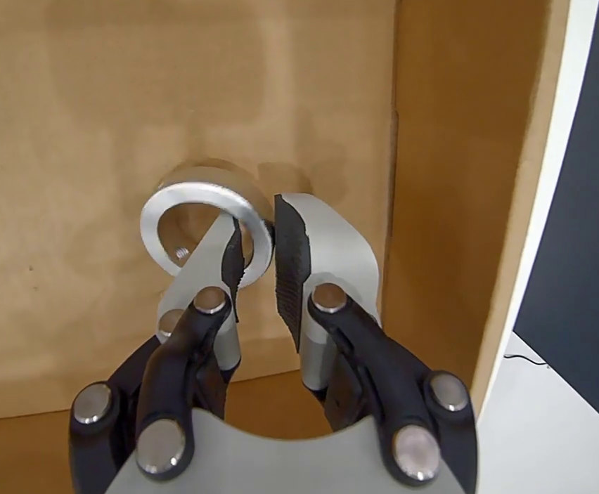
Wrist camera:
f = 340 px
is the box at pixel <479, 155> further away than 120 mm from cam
No.
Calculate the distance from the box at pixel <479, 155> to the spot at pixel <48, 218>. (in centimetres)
15.3
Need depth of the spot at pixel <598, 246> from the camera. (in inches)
24.2
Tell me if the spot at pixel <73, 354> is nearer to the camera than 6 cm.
No.
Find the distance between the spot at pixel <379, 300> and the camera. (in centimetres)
17.4
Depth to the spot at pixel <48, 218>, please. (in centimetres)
12.6
